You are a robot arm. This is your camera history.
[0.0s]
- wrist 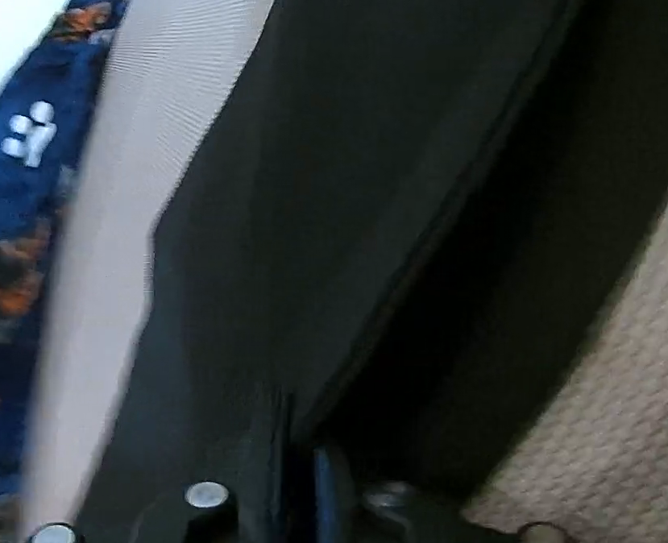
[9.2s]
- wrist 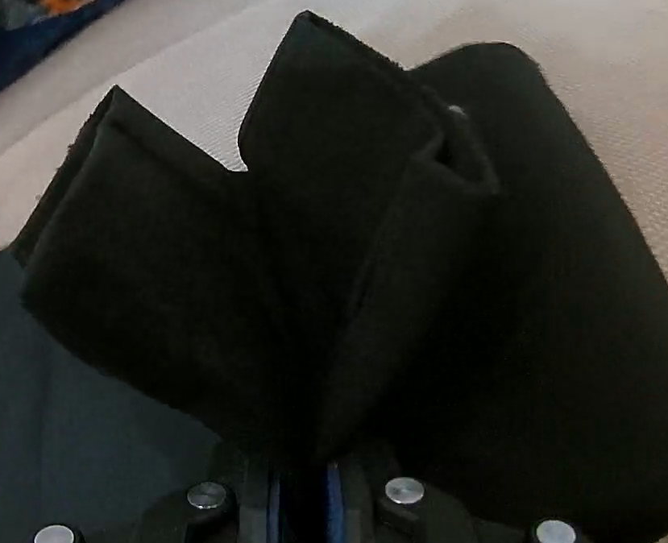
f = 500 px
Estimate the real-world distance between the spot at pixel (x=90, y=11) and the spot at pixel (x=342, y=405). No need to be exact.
Around 500 mm, point to point.
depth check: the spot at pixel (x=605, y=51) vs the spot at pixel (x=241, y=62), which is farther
The spot at pixel (x=241, y=62) sits farther back.
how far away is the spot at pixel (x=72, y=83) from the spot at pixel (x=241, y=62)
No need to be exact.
Around 193 mm, point to point.
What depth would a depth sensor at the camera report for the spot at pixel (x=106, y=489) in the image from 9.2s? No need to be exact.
Looks like 140 mm.
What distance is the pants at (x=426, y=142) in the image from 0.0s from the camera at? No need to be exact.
Roughly 108 mm from the viewpoint.
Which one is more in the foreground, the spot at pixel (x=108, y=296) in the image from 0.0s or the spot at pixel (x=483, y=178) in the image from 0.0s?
It looks like the spot at pixel (x=483, y=178) in the image from 0.0s is nearer.
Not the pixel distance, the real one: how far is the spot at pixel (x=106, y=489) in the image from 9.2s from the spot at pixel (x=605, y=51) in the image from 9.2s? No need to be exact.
Approximately 257 mm.
